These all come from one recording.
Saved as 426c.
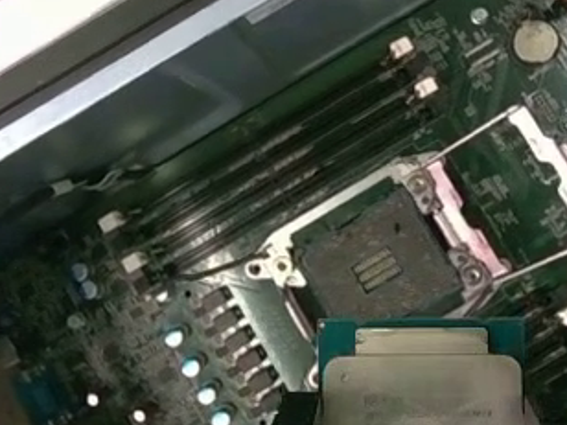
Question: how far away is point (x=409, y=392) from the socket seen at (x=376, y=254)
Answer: Roughly 169 millimeters.

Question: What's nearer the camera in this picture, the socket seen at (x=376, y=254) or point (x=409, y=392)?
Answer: Point (x=409, y=392) is the nearer one.

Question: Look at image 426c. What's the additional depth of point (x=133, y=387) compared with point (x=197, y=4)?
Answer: Approximately 160 millimeters.

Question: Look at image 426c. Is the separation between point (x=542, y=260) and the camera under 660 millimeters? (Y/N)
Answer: Y

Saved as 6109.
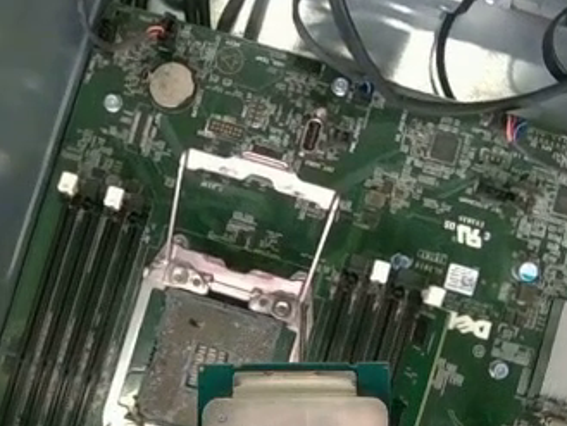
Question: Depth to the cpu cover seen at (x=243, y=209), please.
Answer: Roughly 300 millimeters from the viewpoint.

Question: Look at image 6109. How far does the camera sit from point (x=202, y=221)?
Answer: Roughly 299 millimeters from the viewpoint.

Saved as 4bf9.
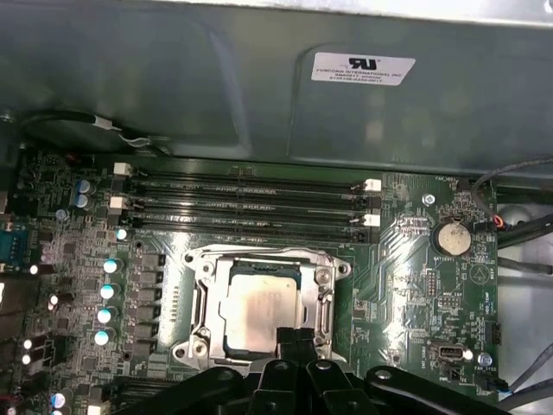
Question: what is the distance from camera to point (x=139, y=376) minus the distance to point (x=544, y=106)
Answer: Point (x=139, y=376) is 80 millimeters farther back.

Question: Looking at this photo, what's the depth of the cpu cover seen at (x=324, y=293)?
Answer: The cpu cover seen at (x=324, y=293) sits about 202 millimeters away.

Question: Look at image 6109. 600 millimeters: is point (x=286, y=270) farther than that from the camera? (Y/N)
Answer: N

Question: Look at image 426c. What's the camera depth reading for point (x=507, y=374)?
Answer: Roughly 156 millimeters from the viewpoint.

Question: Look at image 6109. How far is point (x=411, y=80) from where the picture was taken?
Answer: I'd say 317 millimeters.

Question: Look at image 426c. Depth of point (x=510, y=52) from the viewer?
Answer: Roughly 316 millimeters.

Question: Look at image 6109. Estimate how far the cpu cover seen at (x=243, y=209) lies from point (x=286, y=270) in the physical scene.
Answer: About 32 millimeters.

